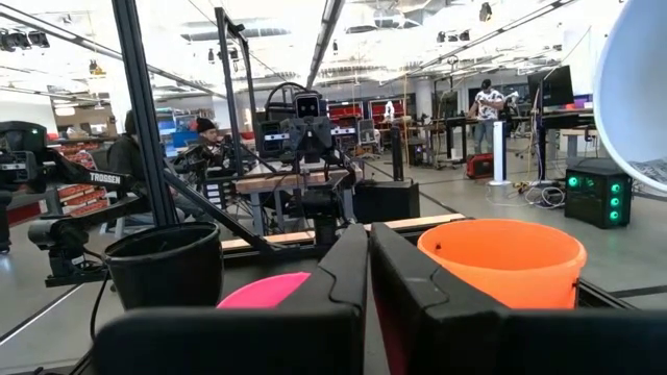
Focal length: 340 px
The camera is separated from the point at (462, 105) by 5.63 meters.
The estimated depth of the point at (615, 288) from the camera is 2.00 meters.
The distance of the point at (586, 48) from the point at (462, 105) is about 1.81 meters.
